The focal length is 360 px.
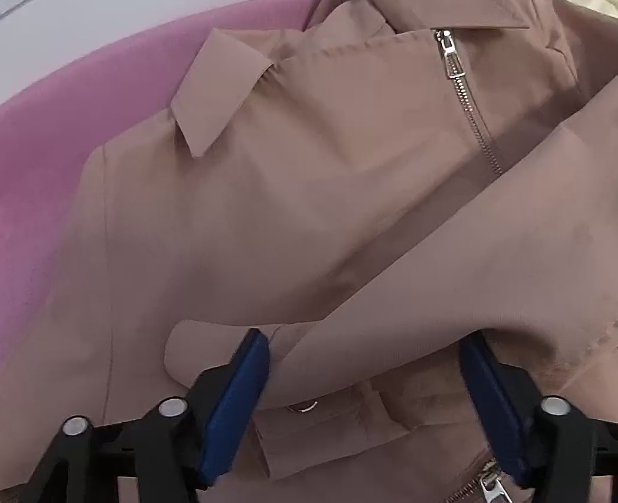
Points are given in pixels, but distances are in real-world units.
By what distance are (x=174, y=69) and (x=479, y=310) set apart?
1.027ft

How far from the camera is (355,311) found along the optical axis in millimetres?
110

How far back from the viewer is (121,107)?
11.10 inches

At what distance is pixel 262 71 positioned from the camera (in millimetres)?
195

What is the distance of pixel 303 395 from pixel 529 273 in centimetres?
8.3

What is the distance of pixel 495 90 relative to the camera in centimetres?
20.4

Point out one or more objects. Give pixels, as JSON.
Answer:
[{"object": "dusty-pink zip jacket", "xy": [364, 193]}]

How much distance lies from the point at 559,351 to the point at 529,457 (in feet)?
0.176

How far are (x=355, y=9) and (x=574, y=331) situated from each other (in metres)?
0.266

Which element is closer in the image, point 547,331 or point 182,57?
point 547,331

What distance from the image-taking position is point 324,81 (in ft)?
0.642

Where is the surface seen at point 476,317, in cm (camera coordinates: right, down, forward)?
(4.7, 1.9, 9.5)

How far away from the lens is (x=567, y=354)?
9.4 cm

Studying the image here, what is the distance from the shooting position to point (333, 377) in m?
0.108

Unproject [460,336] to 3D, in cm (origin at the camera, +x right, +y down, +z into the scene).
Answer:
(4.3, 2.5, 9.7)

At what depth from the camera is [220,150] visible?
7.97 inches

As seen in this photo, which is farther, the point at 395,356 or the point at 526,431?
the point at 395,356

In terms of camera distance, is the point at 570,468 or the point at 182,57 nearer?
the point at 570,468
